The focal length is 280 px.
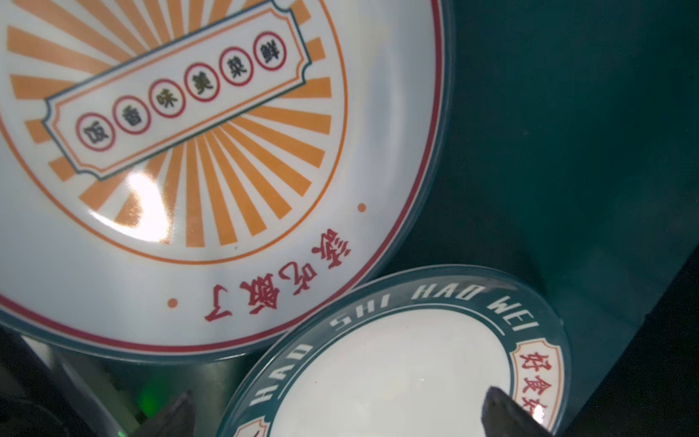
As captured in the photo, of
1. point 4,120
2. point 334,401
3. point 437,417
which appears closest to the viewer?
point 4,120

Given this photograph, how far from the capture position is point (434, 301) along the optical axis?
0.427 ft

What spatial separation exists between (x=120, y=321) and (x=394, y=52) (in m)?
0.145

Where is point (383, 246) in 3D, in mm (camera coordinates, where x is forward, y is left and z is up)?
(123, -14, -12)

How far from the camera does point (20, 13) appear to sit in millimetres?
90

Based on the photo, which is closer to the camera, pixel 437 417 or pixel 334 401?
pixel 334 401

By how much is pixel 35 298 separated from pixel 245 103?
100 millimetres

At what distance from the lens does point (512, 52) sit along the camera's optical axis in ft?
0.478

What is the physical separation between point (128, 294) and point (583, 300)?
25.7cm

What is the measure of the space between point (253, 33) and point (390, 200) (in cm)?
7.9

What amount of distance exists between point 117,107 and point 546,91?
0.193 m

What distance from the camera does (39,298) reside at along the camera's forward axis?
96 mm

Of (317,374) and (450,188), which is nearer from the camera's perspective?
(317,374)

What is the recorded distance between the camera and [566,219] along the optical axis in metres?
0.173

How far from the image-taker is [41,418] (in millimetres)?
111

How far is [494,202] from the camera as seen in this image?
0.522ft

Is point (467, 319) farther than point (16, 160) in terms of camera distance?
Yes

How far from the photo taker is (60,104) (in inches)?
3.81

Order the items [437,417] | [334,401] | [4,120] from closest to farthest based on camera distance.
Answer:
[4,120] < [334,401] < [437,417]

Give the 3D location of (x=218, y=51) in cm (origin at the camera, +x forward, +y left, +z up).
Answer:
(10.6, 4.9, 5.7)

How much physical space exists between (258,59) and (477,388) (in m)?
0.192

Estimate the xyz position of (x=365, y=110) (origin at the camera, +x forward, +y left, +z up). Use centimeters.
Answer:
(12.3, -0.6, 4.2)

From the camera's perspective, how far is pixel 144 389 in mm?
129
